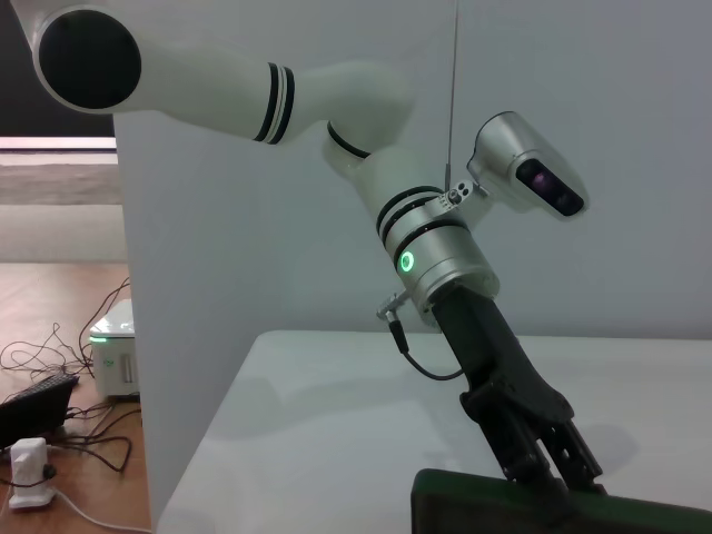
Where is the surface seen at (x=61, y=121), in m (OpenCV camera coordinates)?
(-2.600, -1.278, 5.863)

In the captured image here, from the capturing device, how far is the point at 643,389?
69.3cm

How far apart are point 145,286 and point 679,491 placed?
2.060 feet

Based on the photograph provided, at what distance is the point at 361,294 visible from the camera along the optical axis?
0.833 metres

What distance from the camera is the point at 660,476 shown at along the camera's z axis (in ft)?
1.766

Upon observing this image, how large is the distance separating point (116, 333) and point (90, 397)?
306 millimetres

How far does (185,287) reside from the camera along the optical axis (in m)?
0.843

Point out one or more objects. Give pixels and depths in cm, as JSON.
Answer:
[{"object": "case", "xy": [556, 511], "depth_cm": 37.1}]

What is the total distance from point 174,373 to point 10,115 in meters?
5.919

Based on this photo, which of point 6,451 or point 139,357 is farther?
point 6,451

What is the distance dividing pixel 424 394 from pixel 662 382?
10.09 inches

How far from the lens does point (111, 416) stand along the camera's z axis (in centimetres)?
227.0

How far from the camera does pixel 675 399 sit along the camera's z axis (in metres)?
0.672

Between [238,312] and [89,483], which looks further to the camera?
[89,483]

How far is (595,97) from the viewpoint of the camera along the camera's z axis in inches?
29.91

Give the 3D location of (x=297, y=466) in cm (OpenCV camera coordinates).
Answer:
(-5.2, 15.7, 53.9)

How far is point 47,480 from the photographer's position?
187.3 cm

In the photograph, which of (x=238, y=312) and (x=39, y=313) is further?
(x=39, y=313)
